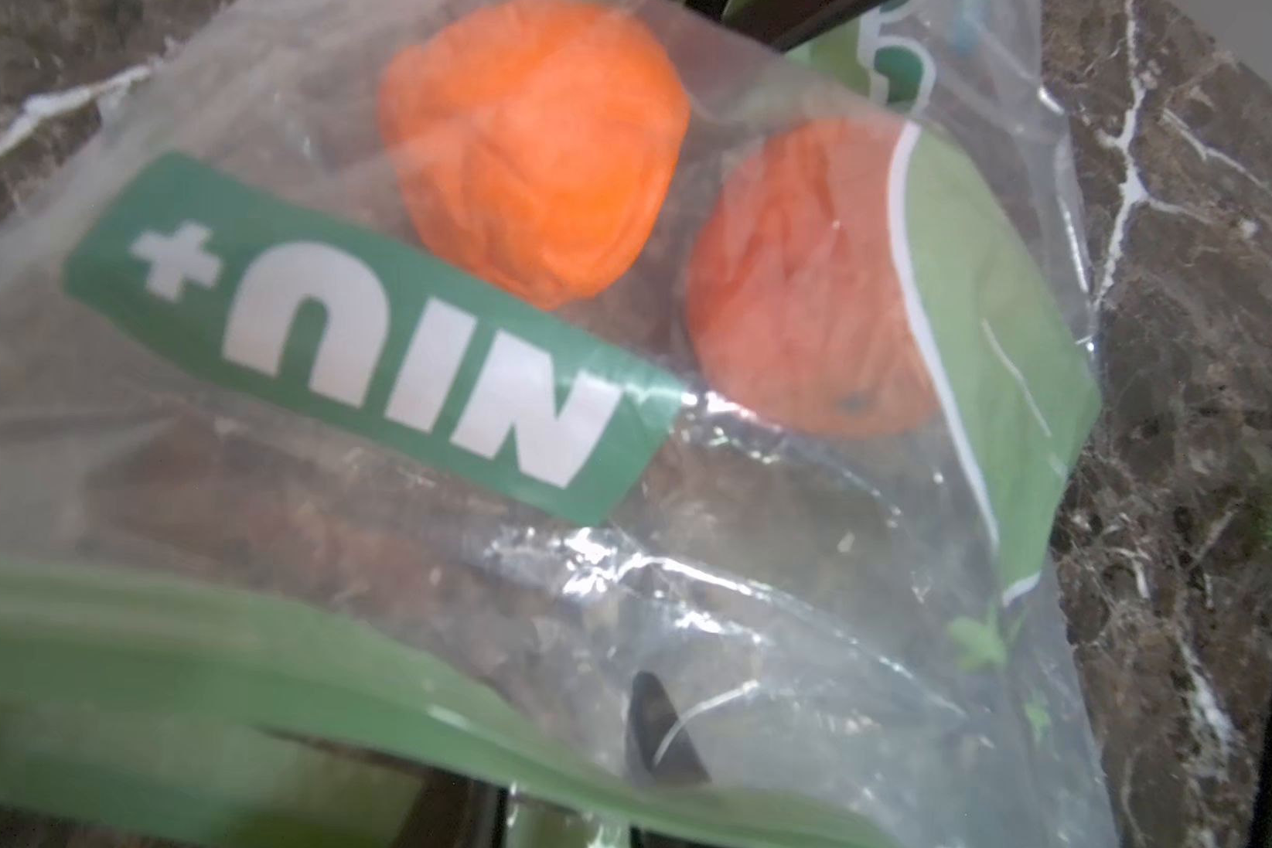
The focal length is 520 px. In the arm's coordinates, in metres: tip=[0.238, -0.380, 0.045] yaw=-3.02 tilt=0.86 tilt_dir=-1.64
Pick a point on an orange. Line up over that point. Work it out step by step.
Orange: at (536, 108)
Going straight down, the gripper lands at: (536, 682)
Offset right in the image ≈ -0.011 m
Offset up in the image ≈ 0.104 m
Image right, in the arm's axes = (cos(yaw), sin(yaw)) = (cos(-3.02), sin(-3.02)) = (-0.993, -0.121)
Image up, in the arm's axes = (-sin(yaw), cos(yaw)) = (0.121, -0.993)
Move = offset right × image right + offset up × image up = -0.011 × (-0.993, -0.121) + 0.104 × (0.121, -0.993) = (0.024, -0.102) m
Goal = tip + move = (0.238, -0.380) + (0.024, -0.102) = (0.262, -0.482) m
Length of the move = √(0.024² + (-0.102)²) = 0.105 m
Already lined up (within 0.02 m)? 0.105 ≥ 0.02, so no
